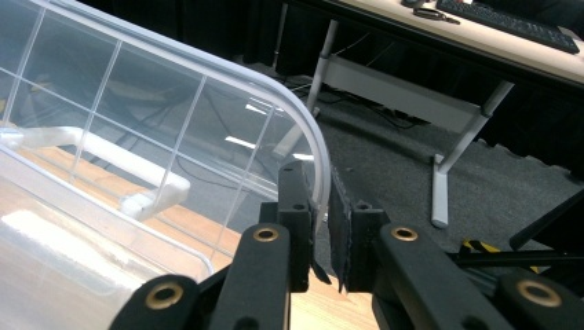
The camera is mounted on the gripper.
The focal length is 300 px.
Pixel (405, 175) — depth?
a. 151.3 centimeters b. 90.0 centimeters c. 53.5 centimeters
a
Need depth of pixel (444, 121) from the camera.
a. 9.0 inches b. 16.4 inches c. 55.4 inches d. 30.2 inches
c
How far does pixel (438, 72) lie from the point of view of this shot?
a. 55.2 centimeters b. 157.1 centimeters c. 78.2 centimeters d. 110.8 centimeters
b
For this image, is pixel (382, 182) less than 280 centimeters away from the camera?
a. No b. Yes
b
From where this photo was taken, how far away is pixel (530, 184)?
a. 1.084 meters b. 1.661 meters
b
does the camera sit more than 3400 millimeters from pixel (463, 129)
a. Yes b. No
b
